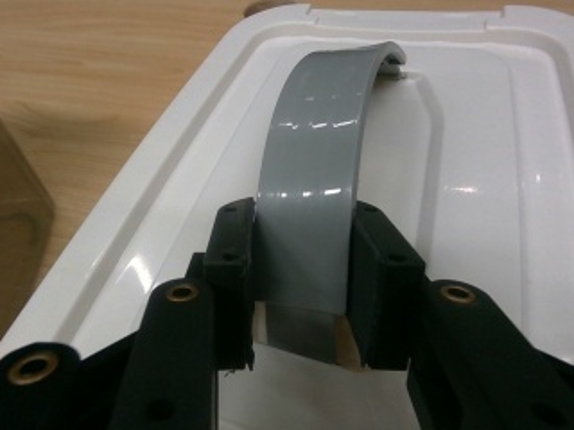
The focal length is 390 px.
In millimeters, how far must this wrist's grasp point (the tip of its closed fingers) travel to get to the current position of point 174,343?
60

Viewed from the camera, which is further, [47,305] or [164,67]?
[164,67]

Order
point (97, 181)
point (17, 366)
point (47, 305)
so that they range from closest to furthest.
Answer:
1. point (17, 366)
2. point (47, 305)
3. point (97, 181)

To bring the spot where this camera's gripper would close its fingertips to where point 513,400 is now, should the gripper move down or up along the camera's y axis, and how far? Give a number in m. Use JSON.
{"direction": "down", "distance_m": 0.016}

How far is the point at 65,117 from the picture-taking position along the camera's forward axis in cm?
27.9

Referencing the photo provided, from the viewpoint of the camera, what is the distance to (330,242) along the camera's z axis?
0.298ft

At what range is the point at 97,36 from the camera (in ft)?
1.14

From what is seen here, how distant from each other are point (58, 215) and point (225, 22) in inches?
8.93

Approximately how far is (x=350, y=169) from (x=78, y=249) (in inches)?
3.67

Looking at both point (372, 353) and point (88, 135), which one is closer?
point (372, 353)

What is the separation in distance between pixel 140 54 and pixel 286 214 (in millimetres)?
295

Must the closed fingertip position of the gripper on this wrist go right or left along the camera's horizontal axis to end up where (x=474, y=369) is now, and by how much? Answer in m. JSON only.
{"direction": "right", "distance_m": 0.025}

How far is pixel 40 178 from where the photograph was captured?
243mm

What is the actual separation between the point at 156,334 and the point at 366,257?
0.04 meters

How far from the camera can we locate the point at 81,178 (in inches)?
9.48

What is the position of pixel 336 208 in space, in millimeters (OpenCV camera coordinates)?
(11, -1, 91)

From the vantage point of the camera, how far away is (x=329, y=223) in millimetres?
91

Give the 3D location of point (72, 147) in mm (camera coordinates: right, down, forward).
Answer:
(-149, -47, 259)

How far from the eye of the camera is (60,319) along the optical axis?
10.1 cm

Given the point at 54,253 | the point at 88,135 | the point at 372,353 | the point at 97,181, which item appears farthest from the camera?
the point at 88,135

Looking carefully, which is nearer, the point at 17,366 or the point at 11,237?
the point at 17,366

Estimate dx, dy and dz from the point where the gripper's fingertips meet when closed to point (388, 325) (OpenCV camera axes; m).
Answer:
(0.019, 0.015, -0.036)

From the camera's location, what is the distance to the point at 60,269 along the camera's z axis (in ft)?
0.39

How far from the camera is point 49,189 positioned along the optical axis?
0.778 feet

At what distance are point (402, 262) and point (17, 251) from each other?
220 mm

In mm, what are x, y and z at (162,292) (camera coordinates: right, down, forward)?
(-22, 14, 68)
